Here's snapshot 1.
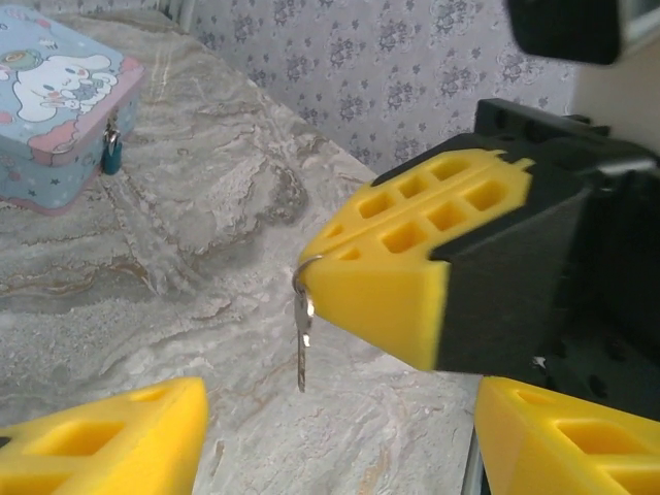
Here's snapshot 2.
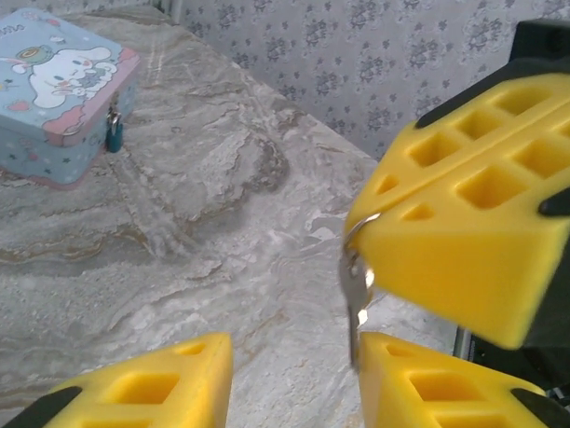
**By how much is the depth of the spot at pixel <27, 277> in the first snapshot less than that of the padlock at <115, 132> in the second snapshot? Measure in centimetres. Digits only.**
9.4

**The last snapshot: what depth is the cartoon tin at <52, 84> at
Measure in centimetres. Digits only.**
34.0

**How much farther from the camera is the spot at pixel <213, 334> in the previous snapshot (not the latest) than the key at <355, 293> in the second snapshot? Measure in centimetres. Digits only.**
26.1

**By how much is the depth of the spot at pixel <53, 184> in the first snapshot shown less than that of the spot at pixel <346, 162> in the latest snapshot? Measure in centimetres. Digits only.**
26.1

